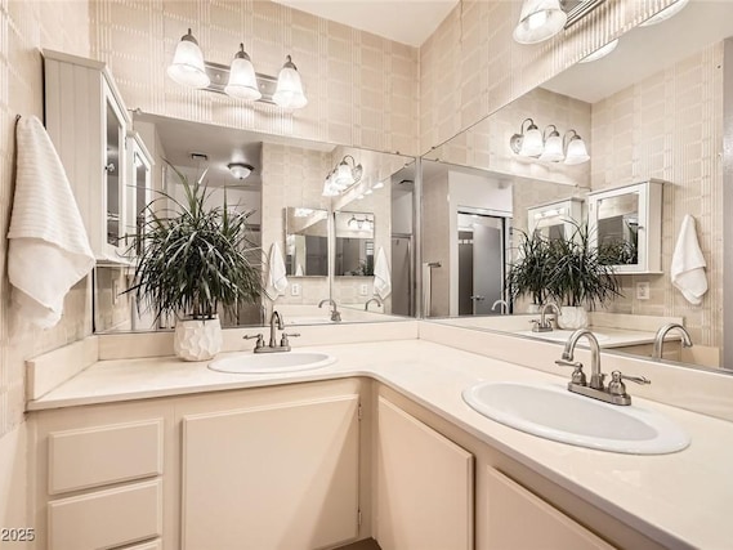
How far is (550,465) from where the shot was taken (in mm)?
642

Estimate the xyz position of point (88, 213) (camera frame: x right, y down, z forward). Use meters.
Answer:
(-0.92, -0.21, 1.21)

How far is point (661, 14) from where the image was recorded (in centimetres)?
104

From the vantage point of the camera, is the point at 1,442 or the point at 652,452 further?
the point at 1,442

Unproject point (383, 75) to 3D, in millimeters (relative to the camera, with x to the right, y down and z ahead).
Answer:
(108, -1253, 2243)

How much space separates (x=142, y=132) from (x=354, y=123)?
3.64 ft

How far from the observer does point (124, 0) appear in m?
1.65

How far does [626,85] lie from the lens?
1119mm

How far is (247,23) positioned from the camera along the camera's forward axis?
6.22ft

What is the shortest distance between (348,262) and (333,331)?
44 cm

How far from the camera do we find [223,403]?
1.20m

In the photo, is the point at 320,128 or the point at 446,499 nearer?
the point at 446,499

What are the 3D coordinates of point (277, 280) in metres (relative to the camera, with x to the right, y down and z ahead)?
(-0.46, 0.03, 1.87)

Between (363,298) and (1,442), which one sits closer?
(1,442)

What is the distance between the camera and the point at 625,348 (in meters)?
1.08

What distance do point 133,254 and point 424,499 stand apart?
4.76 ft

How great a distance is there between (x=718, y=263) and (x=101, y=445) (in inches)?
69.0

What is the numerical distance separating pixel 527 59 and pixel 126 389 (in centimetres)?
202

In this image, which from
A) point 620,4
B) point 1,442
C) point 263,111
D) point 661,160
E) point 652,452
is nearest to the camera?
point 652,452

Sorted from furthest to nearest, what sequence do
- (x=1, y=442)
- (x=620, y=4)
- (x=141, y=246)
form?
(x=141, y=246) > (x=620, y=4) > (x=1, y=442)

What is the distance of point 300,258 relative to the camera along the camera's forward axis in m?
1.96

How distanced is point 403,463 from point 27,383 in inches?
42.8

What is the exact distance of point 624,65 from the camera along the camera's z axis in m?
1.14
